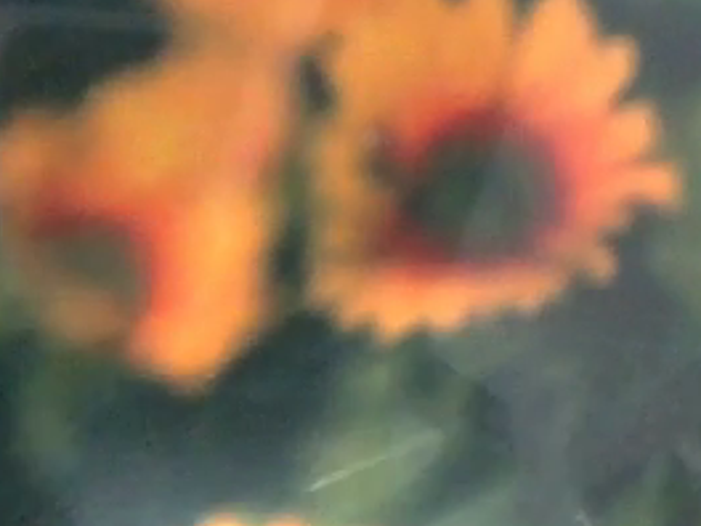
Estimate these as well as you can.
Is pixel (x=399, y=498) less than 70 mm from the camera?

no

please estimate depth for pixel (x=577, y=386)
Use a full sentence.

Relative to the camera, pixel (x=577, y=386) sits at a depth of 130 mm.

From where this photo was taken, how far away is pixel (x=309, y=296)? Use a full sentence.

Pixel (x=309, y=296) is at a depth of 120 mm.

Find the distance between pixel (x=643, y=27) and the camera. Use a full sentence.

Relative to the camera, pixel (x=643, y=27) sits at a depth of 129 mm.

Looking at this photo, what's the depth of pixel (x=657, y=492)? Use a full sentence.

The depth of pixel (x=657, y=492) is 134 mm.

From the camera, how far is pixel (x=43, y=6)? Use a full sentence.

Pixel (x=43, y=6) sits 110 mm from the camera.

Could you estimate how far pixel (x=481, y=479) is from the camera? Use a full sentence.

Pixel (x=481, y=479) sits 127 mm from the camera.

